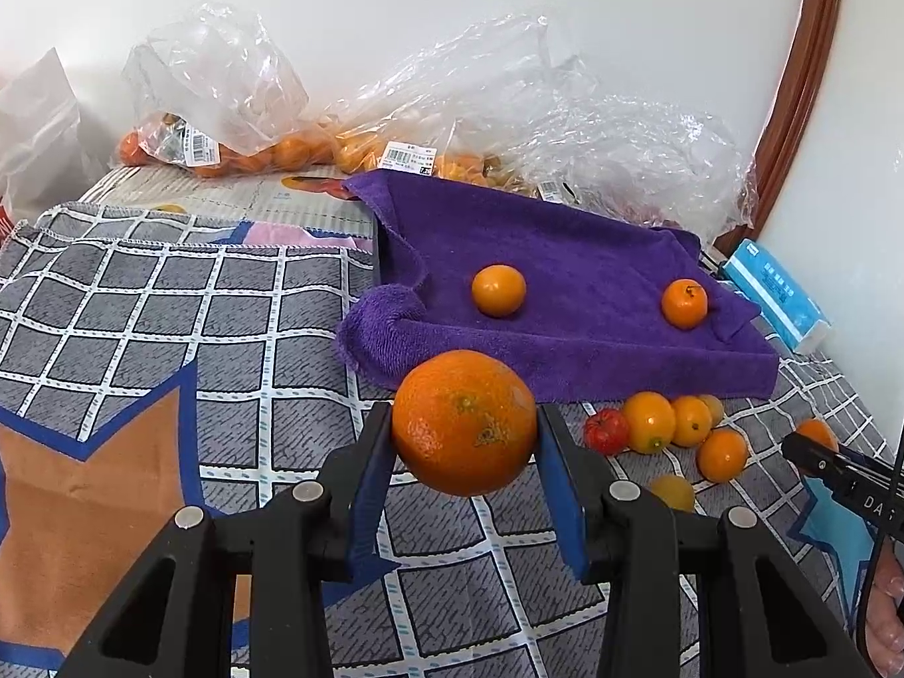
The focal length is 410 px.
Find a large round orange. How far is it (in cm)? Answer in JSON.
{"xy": [463, 420], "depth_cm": 9.9}
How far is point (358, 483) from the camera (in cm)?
7.9
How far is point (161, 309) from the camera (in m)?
0.18
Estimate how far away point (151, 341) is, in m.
0.16
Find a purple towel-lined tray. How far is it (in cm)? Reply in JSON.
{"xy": [605, 373], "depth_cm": 20.8}
